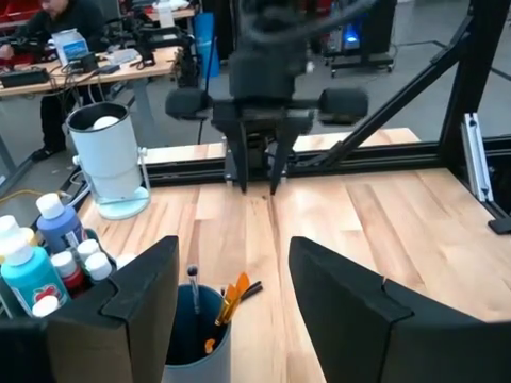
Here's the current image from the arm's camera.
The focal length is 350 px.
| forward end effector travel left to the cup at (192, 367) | 114mm |
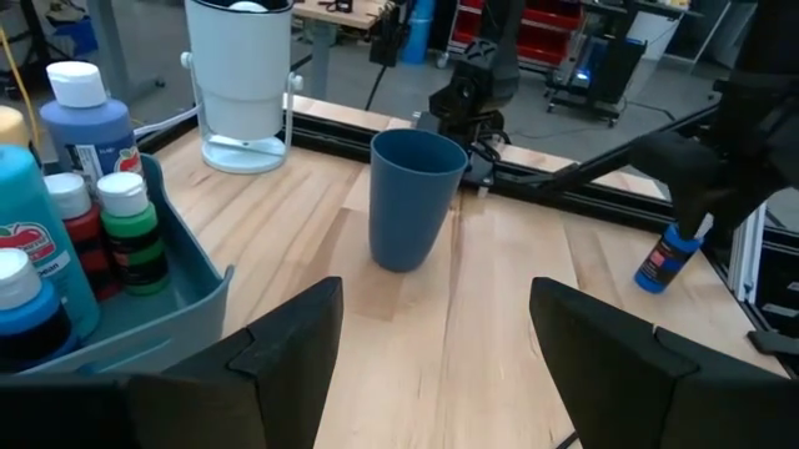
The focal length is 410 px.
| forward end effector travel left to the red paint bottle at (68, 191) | 157mm |
